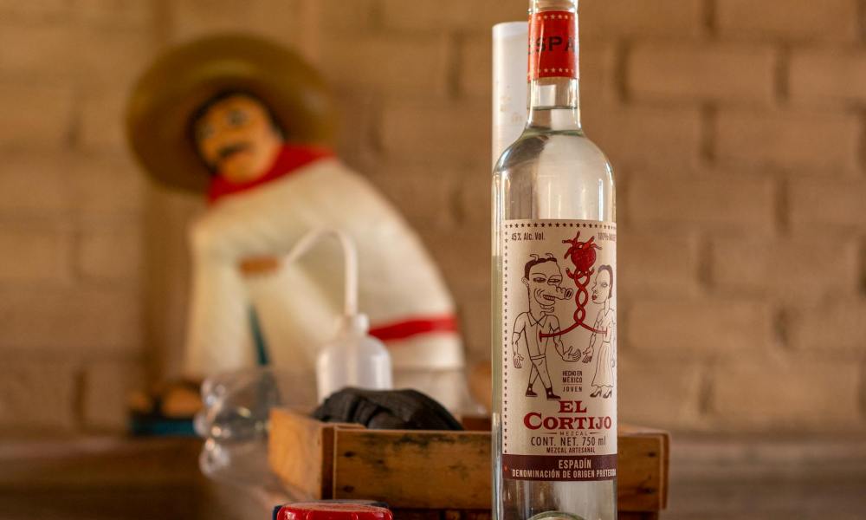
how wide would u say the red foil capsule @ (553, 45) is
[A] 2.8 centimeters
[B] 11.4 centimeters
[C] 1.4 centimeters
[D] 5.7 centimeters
A
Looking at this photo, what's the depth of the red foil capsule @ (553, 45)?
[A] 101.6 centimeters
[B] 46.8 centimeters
A
